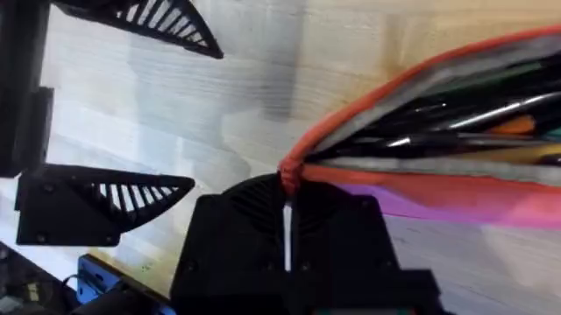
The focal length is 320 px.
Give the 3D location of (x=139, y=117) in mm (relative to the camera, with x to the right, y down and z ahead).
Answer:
(-162, -40, 360)

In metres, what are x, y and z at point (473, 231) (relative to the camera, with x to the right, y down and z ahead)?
(0.137, 0.057, 0.231)

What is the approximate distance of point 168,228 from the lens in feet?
1.184

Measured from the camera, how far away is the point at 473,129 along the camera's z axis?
20.5 centimetres

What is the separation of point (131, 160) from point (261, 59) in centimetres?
20.2

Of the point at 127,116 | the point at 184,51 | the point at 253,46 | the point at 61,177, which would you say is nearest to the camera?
the point at 61,177

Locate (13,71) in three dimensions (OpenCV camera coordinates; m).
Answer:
(-0.135, -0.041, 0.160)

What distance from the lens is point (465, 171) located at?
0.184 meters

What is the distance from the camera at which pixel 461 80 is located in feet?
0.670

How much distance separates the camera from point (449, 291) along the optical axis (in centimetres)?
24.3

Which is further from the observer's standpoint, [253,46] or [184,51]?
[184,51]

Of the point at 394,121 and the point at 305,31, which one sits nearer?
the point at 394,121

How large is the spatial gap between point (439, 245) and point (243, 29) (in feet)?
0.803

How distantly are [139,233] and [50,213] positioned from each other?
0.204m

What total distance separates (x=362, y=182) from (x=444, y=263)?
0.119m

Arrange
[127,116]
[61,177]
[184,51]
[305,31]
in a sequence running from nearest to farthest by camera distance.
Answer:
[61,177], [305,31], [184,51], [127,116]

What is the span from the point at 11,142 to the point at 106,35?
0.247m

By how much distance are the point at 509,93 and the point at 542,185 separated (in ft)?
0.214

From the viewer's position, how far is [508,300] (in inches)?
8.92

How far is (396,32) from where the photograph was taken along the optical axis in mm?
238

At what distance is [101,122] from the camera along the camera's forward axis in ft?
1.273

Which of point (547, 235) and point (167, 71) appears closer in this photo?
point (547, 235)

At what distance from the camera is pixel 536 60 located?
0.184m
